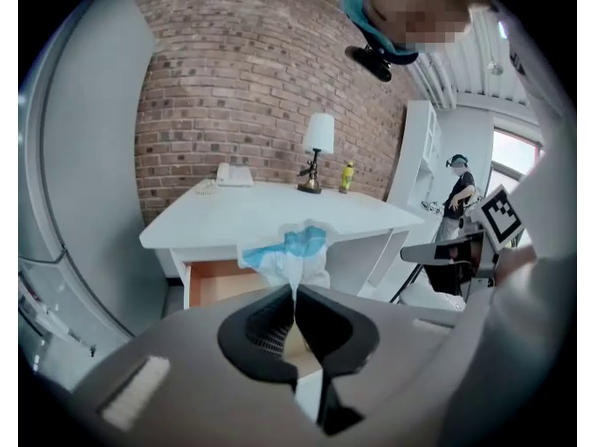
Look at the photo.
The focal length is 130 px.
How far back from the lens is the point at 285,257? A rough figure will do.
In camera coordinates, the point at 285,257 has a depth of 11 centimeters.
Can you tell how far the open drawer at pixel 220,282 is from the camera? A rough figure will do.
The open drawer at pixel 220,282 is at a depth of 36 centimeters.
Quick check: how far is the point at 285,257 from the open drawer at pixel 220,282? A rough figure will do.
The estimated distance from the open drawer at pixel 220,282 to the point at 285,257 is 37 centimeters.
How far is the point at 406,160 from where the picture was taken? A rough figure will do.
The distance from the camera to the point at 406,160 is 110 centimeters.
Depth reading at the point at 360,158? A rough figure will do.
Measured from the camera, the point at 360,158 is 101 centimeters away.
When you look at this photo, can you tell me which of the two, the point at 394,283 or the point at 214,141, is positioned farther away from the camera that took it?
Of the point at 394,283 and the point at 214,141, the more distant from the viewpoint is the point at 394,283.
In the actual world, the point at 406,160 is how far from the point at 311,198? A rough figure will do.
In the real scene, the point at 406,160 and the point at 311,198 are separated by 139 centimeters, point to point.
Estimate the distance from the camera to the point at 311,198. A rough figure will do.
The distance from the camera to the point at 311,198 comes out to 53 centimeters.
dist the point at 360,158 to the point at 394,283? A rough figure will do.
distance from the point at 360,158 to the point at 394,283 is roughly 128 centimeters
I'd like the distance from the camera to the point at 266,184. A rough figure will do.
Measured from the camera, the point at 266,184 is 68 centimeters away.
